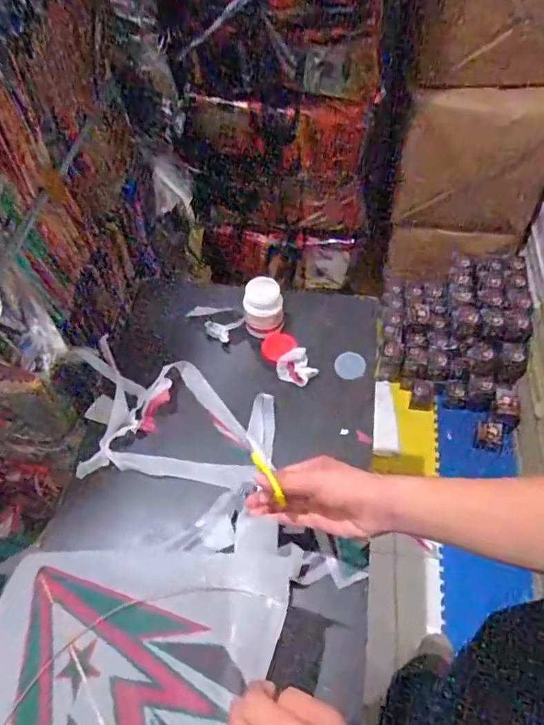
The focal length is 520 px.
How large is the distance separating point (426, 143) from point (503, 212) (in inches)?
12.73

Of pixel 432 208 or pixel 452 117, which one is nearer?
pixel 452 117

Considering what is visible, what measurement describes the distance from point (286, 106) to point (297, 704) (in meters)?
1.104

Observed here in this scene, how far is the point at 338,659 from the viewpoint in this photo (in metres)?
0.574

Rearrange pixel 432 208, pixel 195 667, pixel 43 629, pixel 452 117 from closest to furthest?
pixel 195 667 → pixel 43 629 → pixel 452 117 → pixel 432 208

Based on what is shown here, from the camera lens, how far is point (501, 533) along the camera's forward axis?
0.454m

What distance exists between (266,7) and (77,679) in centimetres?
103.7

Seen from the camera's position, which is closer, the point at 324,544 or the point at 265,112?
the point at 324,544

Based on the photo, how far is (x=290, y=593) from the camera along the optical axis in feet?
1.988

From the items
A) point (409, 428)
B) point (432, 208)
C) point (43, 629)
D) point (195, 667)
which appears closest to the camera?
point (195, 667)

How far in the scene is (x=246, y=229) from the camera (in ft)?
4.692

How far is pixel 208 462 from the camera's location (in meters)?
0.707

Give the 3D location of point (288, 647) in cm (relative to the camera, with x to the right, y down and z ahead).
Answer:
(1.9, 31.4, 57.7)

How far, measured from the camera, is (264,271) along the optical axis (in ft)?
4.995

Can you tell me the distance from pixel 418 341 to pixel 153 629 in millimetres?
1125

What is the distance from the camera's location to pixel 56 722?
0.526 meters

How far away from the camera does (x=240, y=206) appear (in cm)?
138.4

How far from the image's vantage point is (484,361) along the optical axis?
4.577ft

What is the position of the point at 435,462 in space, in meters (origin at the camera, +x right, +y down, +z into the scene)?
(0.458, 0.280, 1.470)

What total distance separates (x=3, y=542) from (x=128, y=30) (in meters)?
1.105

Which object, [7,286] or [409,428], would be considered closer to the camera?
[7,286]

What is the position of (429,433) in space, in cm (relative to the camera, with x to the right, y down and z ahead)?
(46.2, 21.0, 154.1)

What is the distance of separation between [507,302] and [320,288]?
498mm
